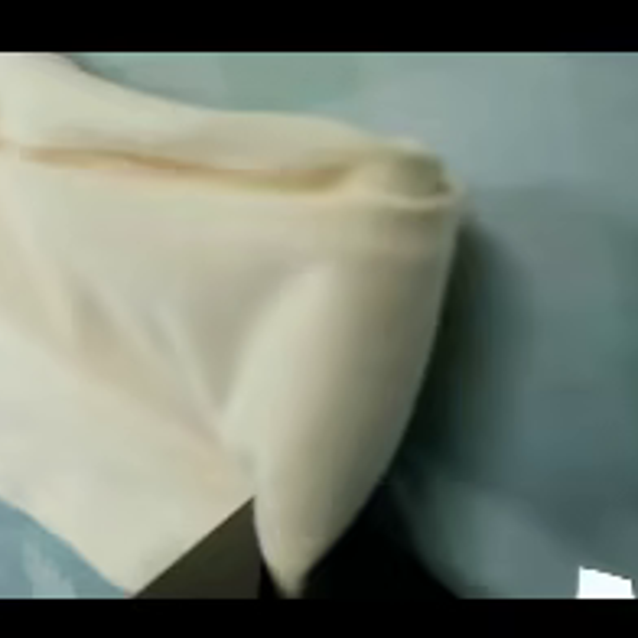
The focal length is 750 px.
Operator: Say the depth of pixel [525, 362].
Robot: 14.6 cm, roughly.
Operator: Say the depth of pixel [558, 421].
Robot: 14.4 cm, roughly.
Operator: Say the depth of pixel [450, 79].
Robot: 13.9 cm, roughly.
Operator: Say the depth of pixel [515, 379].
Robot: 14.9 cm, roughly.
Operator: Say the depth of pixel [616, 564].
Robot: 14.4 cm, roughly.
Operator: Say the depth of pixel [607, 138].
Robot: 11.8 cm, roughly.
